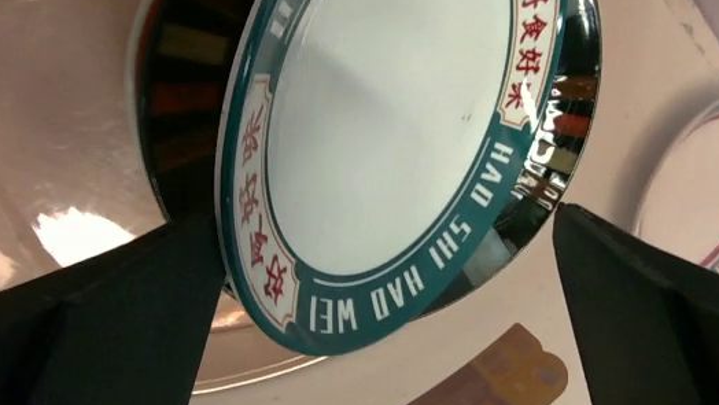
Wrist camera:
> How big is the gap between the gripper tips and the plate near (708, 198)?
40.9 centimeters
